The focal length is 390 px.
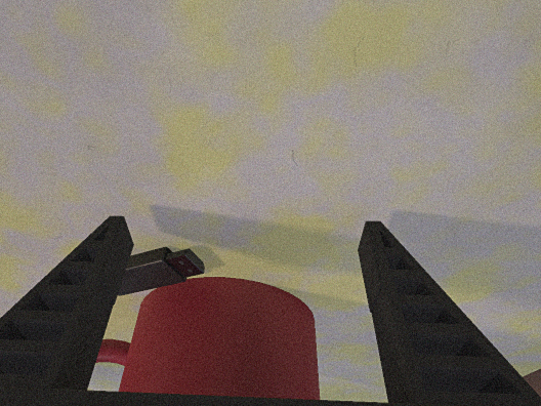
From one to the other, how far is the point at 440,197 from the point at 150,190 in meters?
0.094

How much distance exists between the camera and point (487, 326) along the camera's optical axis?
0.644ft

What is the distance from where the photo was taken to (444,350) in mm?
104

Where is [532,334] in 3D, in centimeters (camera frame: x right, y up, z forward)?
(12.9, -6.5, 20.2)

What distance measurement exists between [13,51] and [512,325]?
227 mm

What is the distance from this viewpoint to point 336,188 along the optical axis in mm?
125

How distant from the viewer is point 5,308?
19.5 centimetres

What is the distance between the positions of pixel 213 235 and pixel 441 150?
81 millimetres

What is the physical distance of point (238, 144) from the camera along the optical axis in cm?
11.1

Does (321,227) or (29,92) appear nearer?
(29,92)

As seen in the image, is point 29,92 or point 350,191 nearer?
point 29,92

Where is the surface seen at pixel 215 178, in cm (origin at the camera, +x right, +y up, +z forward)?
(-1.7, 0.8, 12.2)

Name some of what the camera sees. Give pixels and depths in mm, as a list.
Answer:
- plug [159,270]: 150 mm
- mug [219,341]: 149 mm

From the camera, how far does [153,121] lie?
0.105 meters

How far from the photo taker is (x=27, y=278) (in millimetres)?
172

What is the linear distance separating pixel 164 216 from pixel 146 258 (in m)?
0.024

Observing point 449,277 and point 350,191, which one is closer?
point 350,191

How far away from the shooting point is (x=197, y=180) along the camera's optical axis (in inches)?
4.84
